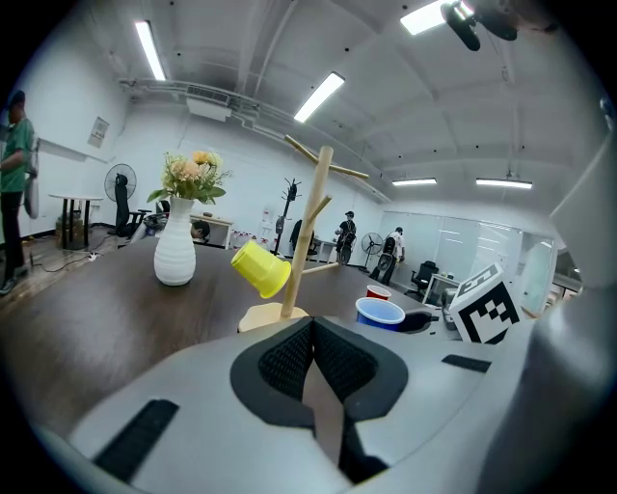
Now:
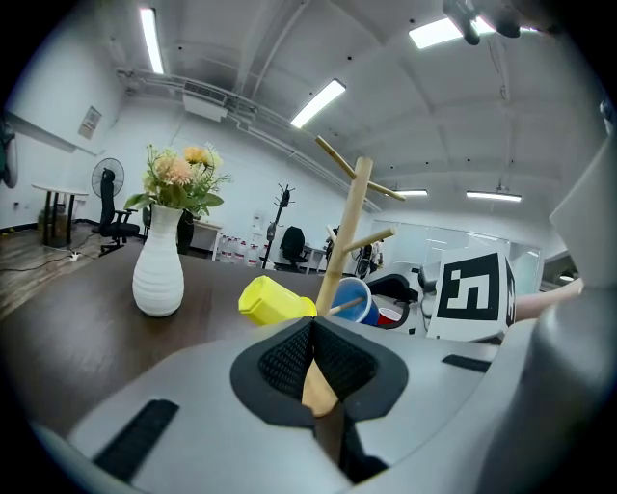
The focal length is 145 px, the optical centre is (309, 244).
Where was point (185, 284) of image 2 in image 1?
[196, 260]
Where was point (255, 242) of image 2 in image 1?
[266, 236]
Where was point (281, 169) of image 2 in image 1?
[288, 163]
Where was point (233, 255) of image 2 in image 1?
hidden
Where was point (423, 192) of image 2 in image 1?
[432, 181]
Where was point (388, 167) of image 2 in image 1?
[395, 156]
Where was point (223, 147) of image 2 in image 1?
[229, 145]
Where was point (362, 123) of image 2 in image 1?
[365, 113]
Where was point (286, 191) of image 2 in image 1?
[293, 185]
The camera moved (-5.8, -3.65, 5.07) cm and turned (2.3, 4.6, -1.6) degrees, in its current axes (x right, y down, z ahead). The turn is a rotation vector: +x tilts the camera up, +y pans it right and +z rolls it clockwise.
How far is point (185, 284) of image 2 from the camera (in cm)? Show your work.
In image 1: (196, 260)
Lens distortion: too large to triangulate
Depth by eye ≈ 32.0 cm
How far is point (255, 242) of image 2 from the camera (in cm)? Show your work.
In image 1: (266, 236)
Lens distortion: small
Corrected for the turn = (266, 236) rotated by (-2.3, -4.6, 1.6) degrees = (253, 240)
Parallax in x = 253 − 255 = -2 px, too small to triangulate
Depth by eye ≈ 309.5 cm
